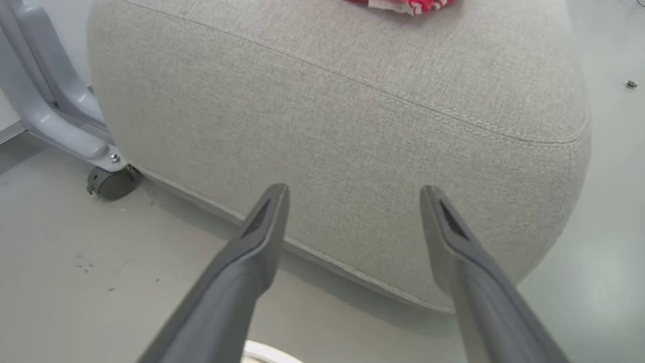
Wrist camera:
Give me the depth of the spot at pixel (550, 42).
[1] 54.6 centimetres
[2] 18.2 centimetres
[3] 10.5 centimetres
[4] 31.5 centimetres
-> [4] 31.5 centimetres
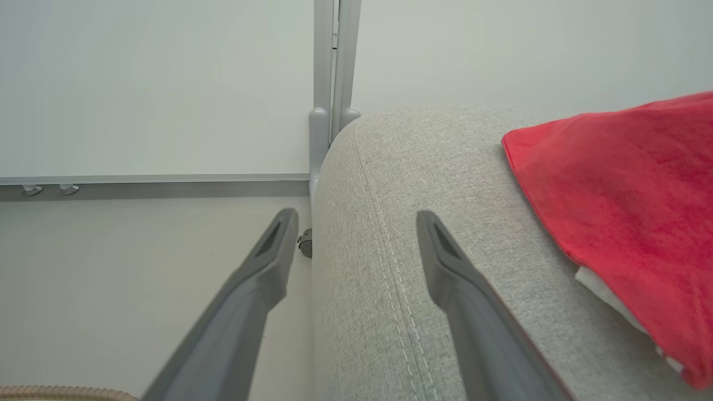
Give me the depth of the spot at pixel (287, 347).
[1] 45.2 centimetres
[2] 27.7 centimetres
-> [1] 45.2 centimetres
